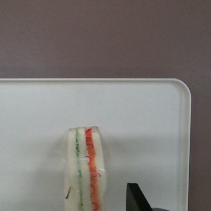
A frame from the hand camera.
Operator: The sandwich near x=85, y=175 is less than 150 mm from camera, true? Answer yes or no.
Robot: No
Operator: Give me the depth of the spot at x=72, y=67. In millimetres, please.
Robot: Close to 350 mm.
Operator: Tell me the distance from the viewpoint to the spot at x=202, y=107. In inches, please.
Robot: It's 15.4 in away.
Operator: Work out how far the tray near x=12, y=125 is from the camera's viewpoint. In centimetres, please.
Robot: Its depth is about 33.1 cm.
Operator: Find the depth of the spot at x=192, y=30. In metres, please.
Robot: 0.387 m or so.
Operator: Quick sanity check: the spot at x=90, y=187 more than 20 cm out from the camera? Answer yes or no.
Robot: Yes
